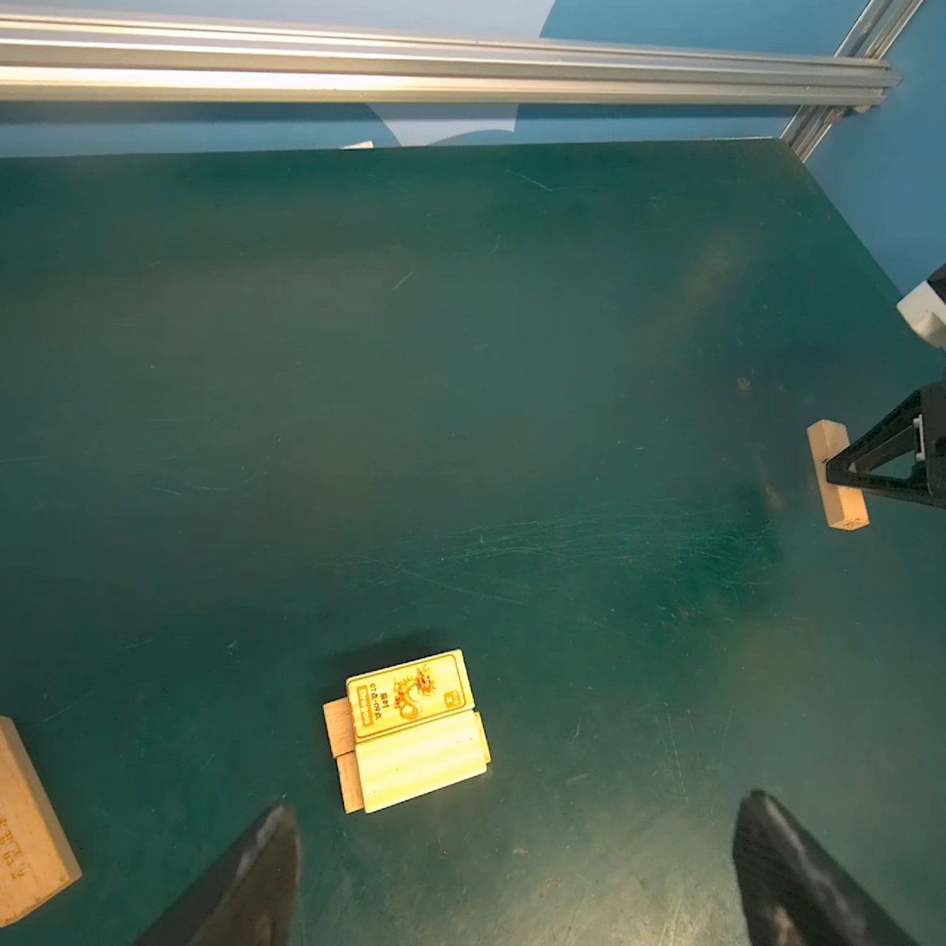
If you stood beside the camera facing the same way as the lens, which side is the loose plank at pixel x=0, y=815 on, left or right? Answer in JSON. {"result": "left"}
Suppose the image is mirrored across its vertical midline. Is the pale wood plank at pixel x=837, y=497 then right or left of centre? Answer in JSON. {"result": "left"}
If the loose plank at pixel x=0, y=815 were removed, would the number of items to the right of the gripper, from the camera's view, go down? Answer in JSON. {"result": "no"}
Imagine arms parked at each side of the frame. Which arm, right or left, would need to stretch less to reach the pale wood plank at pixel x=837, y=497? Answer in JSON. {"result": "right"}
